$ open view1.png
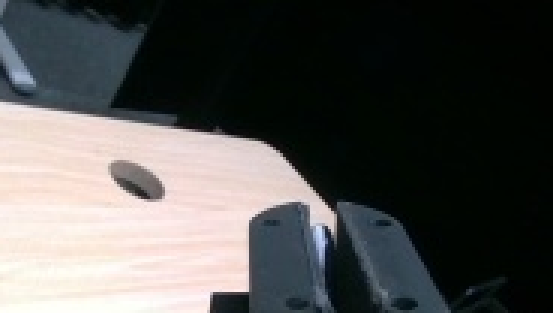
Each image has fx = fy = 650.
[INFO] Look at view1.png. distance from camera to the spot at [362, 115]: 1.65 m
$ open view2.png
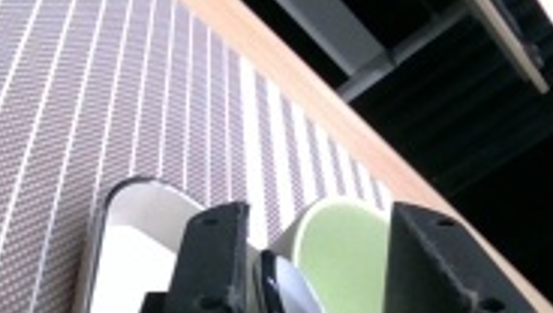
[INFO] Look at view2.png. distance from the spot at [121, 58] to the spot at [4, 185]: 0.10 m
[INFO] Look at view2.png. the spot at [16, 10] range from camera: 0.24 m
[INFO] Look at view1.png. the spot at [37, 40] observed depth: 2.23 m
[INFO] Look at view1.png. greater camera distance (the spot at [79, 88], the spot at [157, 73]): the spot at [79, 88]
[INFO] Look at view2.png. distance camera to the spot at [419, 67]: 2.59 m
